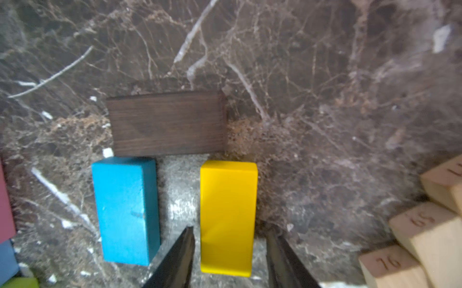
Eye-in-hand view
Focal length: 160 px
**the depth at the yellow block seen at <229, 200> (metres)? Digits only.**
0.084

**Give the up/down error between the gripper's forward axis and the yellow block seen at <229, 200>, measured in the wrist camera view. In metres, please.**
up: 0.026

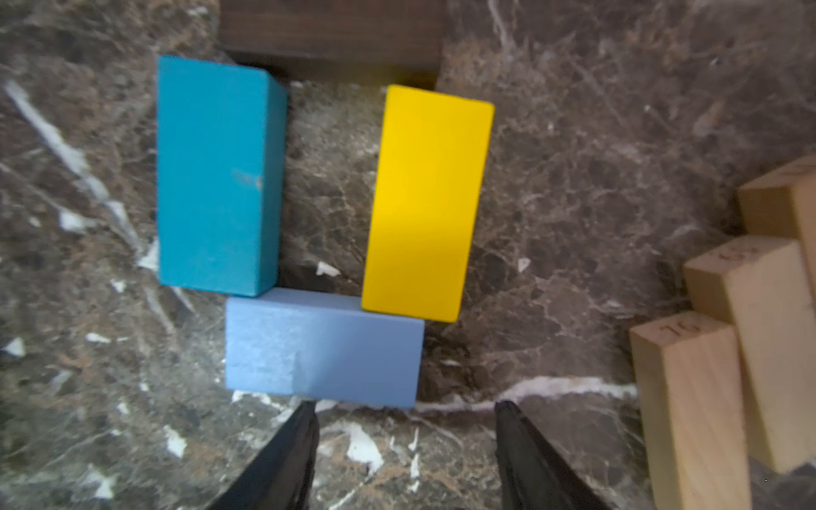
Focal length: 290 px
**the depth at the slightly tilted yellow block seen at <430, 202> (metres)? Digits only.**
0.082

**Give the up/down error between the gripper's forward axis and the pale-blue block seen at <324, 349>, measured in the wrist camera view. In metres, please.**
up: 0.024

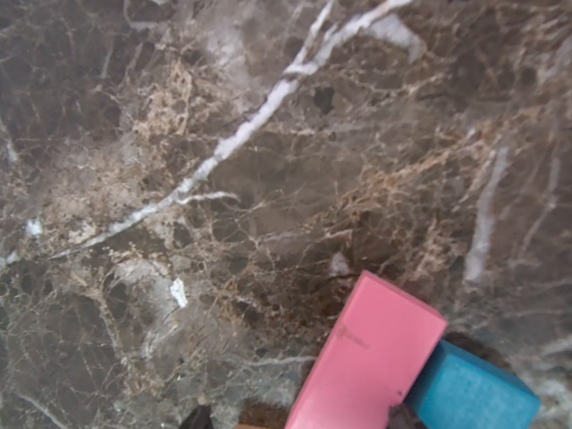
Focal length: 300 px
**the depth at the teal block seen at <472, 406> (metres)? Digits only.**
0.093

**Give the up/down error between the gripper's forward axis and the teal block seen at <472, 406>, measured in the wrist camera view. In metres, please.**
up: 0.006

